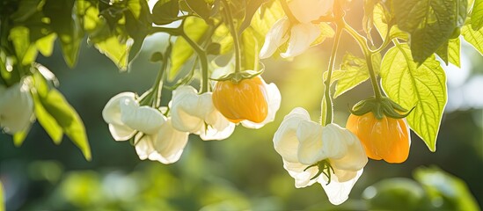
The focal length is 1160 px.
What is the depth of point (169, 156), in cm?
86.8
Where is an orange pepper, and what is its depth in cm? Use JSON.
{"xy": [382, 136], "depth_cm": 74.5}
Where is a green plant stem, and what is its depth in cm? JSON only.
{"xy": [329, 77], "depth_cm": 76.0}
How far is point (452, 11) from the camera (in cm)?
68.4
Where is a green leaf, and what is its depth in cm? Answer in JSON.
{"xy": [416, 90], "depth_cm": 78.4}
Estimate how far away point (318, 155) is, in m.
0.74
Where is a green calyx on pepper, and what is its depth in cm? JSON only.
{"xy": [380, 108], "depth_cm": 75.7}
